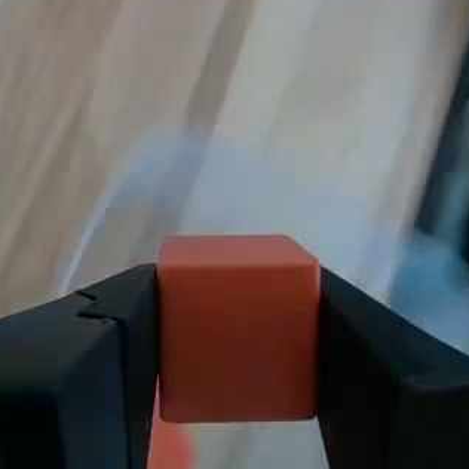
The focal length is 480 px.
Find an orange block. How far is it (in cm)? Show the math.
Location: (238, 281)
Edge pixels: (161, 329), (316, 329)
Span in the image = 316 - 161 = 155 px
Actual span: about 2.8 cm
Depth = focal length * actual span / span in the image = 480 * 2.8 / 155 = 8.7 cm
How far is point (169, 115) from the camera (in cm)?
23.7
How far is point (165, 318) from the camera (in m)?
0.086
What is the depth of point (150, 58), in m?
0.232
